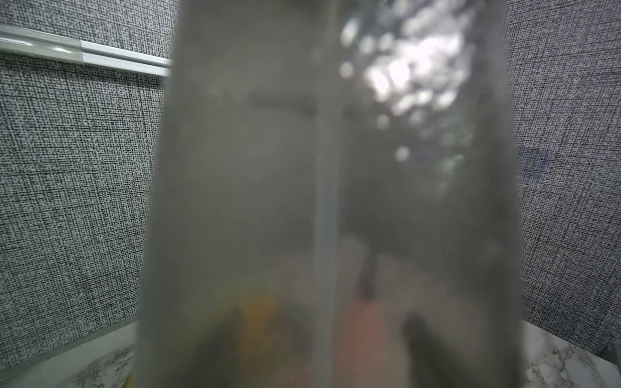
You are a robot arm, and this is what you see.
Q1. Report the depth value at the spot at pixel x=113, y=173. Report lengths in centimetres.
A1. approx. 40.0 centimetres

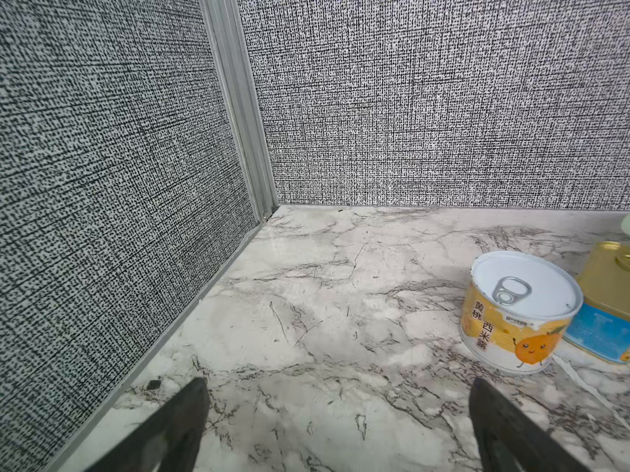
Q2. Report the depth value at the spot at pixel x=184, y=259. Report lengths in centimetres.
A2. approx. 39.7 centimetres

